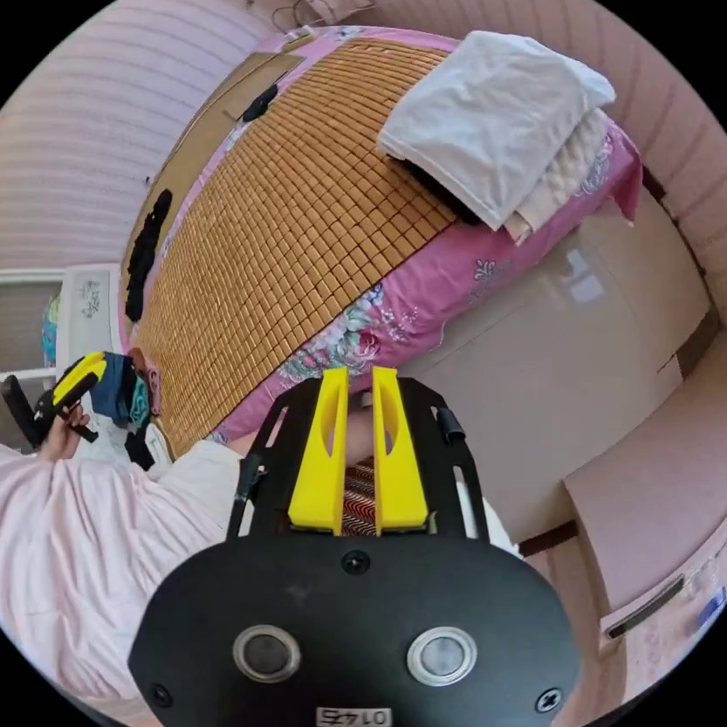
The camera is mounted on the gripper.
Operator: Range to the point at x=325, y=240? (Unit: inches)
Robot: 12 in
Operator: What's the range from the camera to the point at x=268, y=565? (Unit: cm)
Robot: 4 cm
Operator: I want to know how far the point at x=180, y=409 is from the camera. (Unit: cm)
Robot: 51 cm
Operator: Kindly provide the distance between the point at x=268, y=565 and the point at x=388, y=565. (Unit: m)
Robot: 0.03 m
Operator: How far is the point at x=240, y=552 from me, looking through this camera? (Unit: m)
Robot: 0.04 m
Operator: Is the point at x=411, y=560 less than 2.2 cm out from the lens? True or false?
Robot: False
